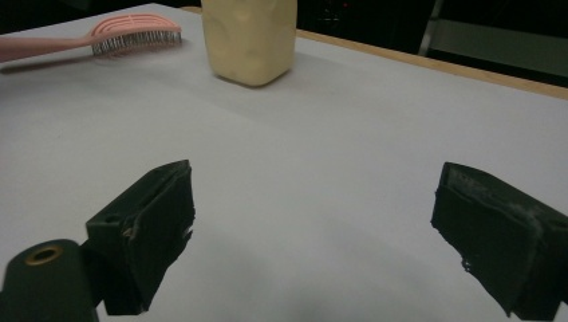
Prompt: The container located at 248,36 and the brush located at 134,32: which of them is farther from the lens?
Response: the brush

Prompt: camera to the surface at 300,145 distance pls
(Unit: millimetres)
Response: 247 millimetres

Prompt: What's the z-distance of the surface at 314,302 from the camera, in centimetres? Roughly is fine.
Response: 15 centimetres

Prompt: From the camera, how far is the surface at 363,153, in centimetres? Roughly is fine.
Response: 24 centimetres

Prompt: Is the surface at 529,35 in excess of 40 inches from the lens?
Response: yes

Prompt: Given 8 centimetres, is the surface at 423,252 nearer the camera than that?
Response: no

